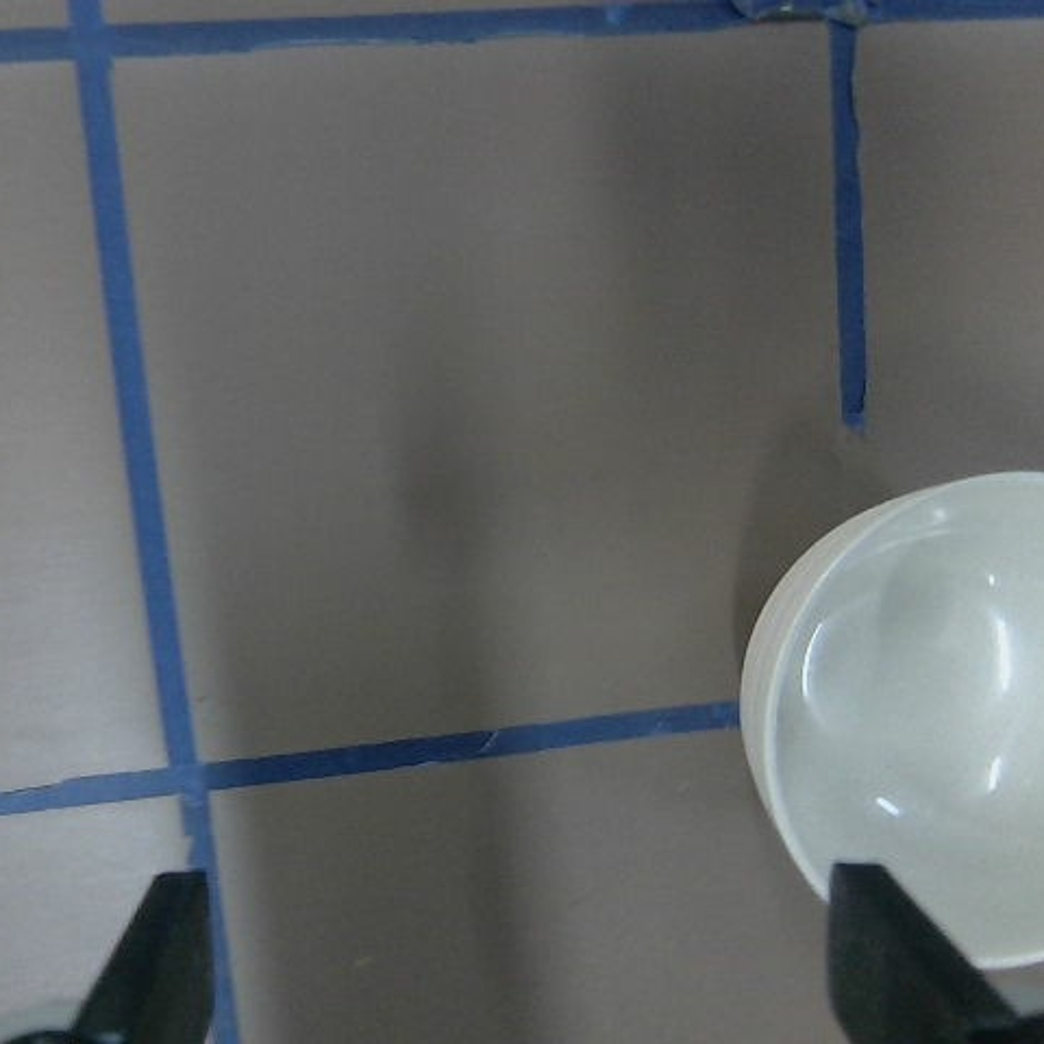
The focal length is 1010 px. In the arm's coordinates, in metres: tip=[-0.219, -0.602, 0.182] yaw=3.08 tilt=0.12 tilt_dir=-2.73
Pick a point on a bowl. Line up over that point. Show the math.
Bowl: pixel (934, 668)
Going straight down, the gripper lands at: (415, 664)
Offset right in the picture ≈ 0.188 m
Offset up in the picture ≈ -0.009 m
Picture right, in the arm's axes = (cos(yaw), sin(yaw)) = (cos(3.08), sin(3.08)) = (-0.998, 0.062)
Picture up, in the arm's axes = (-sin(yaw), cos(yaw)) = (-0.062, -0.998)
Move = offset right * picture right + offset up * picture up = 0.188 * (-0.998, 0.062) + (-0.009) * (-0.062, -0.998) = (-0.187, 0.021) m
Goal = tip + move = (-0.219, -0.602) + (-0.187, 0.021) = (-0.406, -0.581) m
Distance to move = sqrt((-0.187)^2 + 0.021^2) = 0.188 m
Lined up before the move (within 0.02 m)? 0.188 >= 0.02, so no
